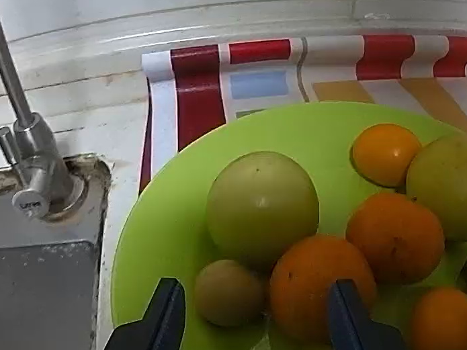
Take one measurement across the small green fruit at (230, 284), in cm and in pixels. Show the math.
Physical size ≈ 2.7 cm
Endpoints: (230, 260), (230, 328)
Size in the image = 328 − 260 = 68 px
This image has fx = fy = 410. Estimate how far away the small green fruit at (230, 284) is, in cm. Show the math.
Distance = focal length × physical size ÷ size in the image = 410 × 2.7 ÷ 68 = 16.3 cm
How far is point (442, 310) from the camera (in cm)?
13.5
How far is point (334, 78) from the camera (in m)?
0.303
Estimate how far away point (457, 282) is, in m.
0.172
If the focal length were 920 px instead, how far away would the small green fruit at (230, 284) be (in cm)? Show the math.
Distance = focal length × physical size ÷ size in the image = 920 × 2.7 ÷ 68 = 36.5 cm
